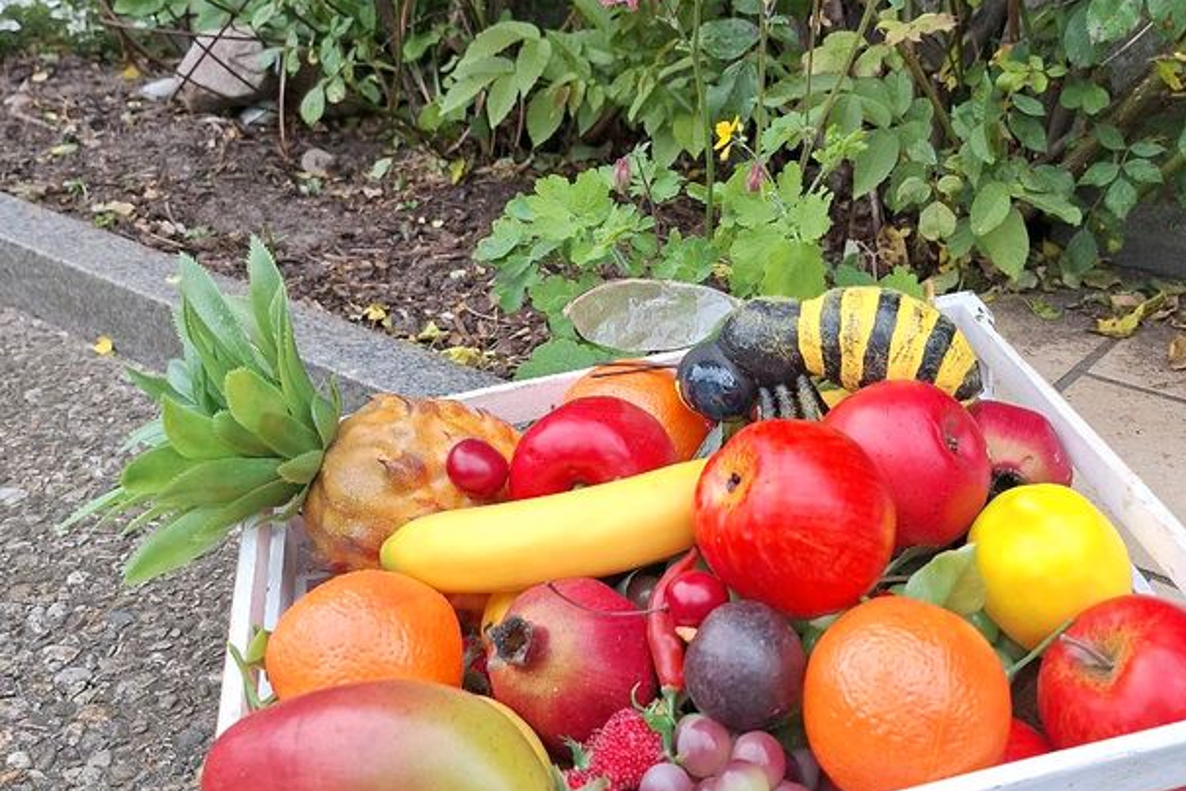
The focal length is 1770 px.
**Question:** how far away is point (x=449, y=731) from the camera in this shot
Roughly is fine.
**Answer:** 55 centimeters.

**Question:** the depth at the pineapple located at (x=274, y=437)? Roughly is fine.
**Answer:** 70 centimeters.

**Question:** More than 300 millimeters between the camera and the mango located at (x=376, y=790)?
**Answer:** Yep.

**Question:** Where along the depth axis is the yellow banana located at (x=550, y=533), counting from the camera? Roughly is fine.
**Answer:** 67 centimeters.

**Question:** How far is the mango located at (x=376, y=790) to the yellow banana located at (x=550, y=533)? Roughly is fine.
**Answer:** 15 centimeters.

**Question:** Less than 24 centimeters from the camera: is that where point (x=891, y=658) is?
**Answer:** Nope.

